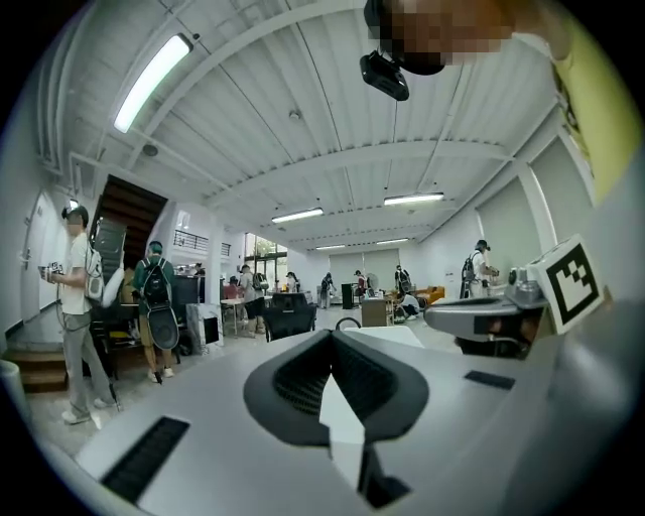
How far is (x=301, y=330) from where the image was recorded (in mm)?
1410

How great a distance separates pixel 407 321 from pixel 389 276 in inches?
64.36

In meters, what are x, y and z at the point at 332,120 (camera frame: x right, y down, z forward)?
(0.081, -1.548, 1.367)

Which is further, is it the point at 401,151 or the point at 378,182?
the point at 378,182

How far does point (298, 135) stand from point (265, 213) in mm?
2276

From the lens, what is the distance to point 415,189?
2.727 meters

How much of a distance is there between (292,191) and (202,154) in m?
1.657

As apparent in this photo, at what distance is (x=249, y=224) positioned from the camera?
3.753 meters

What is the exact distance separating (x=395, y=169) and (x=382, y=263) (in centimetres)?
313.2

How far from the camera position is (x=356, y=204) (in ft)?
11.073

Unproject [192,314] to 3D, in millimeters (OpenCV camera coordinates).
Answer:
(-2114, 920, 1905)

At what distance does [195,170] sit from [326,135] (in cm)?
206.4

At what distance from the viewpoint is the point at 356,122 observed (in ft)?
4.598

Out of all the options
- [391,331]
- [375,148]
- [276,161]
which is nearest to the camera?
[391,331]

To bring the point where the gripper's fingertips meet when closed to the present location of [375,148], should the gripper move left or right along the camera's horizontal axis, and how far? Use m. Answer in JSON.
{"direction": "right", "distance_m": 0.668}

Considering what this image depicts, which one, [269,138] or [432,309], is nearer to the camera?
[432,309]

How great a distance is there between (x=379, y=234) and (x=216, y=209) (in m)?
4.421

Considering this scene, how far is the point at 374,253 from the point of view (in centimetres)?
487.2

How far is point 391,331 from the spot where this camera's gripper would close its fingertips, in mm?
1725

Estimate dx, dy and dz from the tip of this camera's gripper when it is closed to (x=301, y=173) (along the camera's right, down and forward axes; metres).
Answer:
(-0.338, -1.260, 1.899)

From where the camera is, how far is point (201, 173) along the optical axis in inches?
73.40

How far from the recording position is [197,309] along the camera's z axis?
6.214ft

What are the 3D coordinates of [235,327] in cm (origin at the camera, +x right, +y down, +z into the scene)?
(-187.1, 145.3, 275.6)

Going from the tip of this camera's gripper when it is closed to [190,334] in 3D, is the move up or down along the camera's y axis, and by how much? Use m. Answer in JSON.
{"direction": "down", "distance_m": 1.204}

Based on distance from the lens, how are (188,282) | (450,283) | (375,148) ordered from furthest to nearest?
1. (450,283)
2. (188,282)
3. (375,148)

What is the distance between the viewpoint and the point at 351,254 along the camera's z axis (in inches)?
192.06

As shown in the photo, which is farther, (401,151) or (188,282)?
(188,282)
